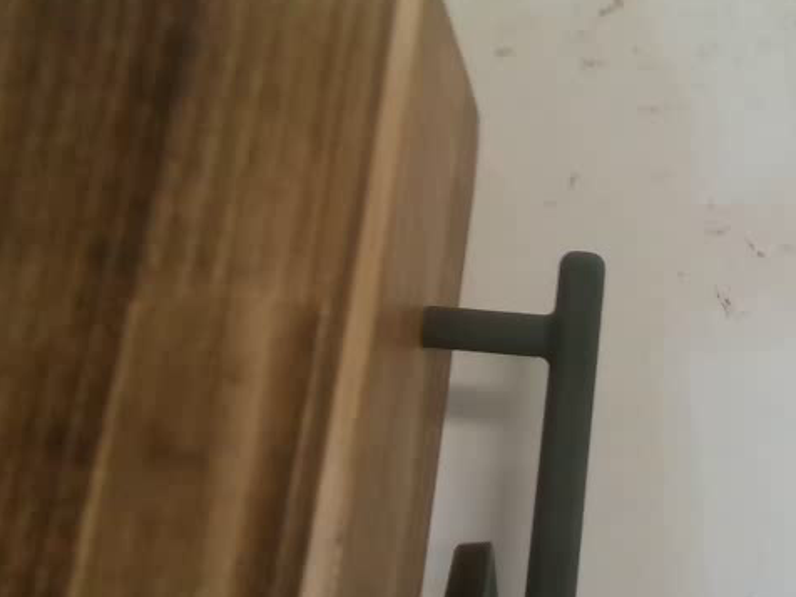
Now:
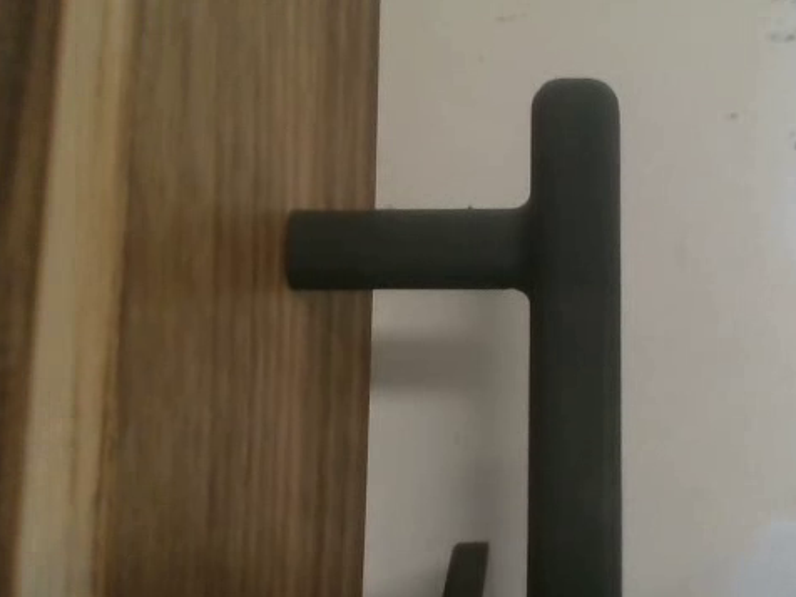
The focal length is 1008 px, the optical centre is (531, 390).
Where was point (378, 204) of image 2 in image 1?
[463, 304]
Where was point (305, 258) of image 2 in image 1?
[433, 332]
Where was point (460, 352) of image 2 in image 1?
[502, 399]
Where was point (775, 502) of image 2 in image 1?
[685, 506]
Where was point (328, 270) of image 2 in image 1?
[445, 339]
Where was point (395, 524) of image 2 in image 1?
[453, 500]
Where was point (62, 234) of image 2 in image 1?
[361, 309]
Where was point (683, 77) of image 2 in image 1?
[652, 248]
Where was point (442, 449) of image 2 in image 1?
[486, 457]
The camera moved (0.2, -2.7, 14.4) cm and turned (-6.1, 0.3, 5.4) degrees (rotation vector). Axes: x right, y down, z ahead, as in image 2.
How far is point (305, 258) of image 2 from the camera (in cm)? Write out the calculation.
Same point in image 1: (433, 332)
Lens distortion: small
With the camera's turn undone = (433, 332) rotated by (6.1, -0.3, -5.4) degrees = (416, 233)
Disparity in x = 416 - 305 = 111 px
Pixels from centre = 416 - 531 = -115 px
Depth = (focal length * move right - pixels from centre * move ahead) / disparity = (1008 * 0.2 - (-115) * 14.4) / 111 = (201.6 - (-1656)) / 111 = 1857.6 / 111 = 16.7 cm
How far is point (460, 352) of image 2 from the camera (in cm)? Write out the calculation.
Same point in image 1: (502, 399)
Lens distortion: small
With the camera's turn undone = (502, 399) rotated by (6.1, -0.3, -5.4) degrees = (492, 294)
Disparity in y = 294 - 352 = -58 px
Pixels from centre = 294 - 390 = -96 px
Depth = (focal length * move down - pixels from centre * move ahead) / disparity = (1008 * (-2.7) - (-96) * 14.4) / (-58) = (-2721.6 - (-1382.4)) / (-58) = -1339.2 / (-58) = 23.1 cm
